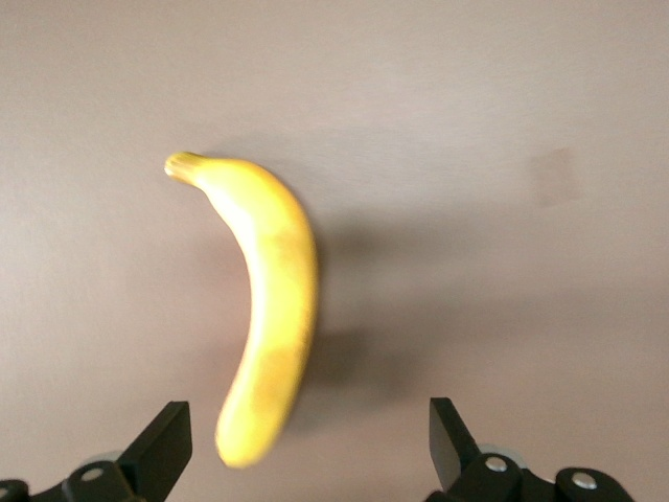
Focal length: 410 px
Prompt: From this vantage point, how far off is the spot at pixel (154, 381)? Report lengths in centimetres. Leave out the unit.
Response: 26.8

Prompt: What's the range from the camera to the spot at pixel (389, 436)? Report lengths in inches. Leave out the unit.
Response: 10.3

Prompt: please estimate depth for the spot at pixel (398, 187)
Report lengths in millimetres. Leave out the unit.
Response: 234

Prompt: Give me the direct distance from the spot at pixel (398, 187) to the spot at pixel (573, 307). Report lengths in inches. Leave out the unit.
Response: 4.9

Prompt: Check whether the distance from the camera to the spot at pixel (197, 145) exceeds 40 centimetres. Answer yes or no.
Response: no

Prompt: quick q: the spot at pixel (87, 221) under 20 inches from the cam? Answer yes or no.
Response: yes

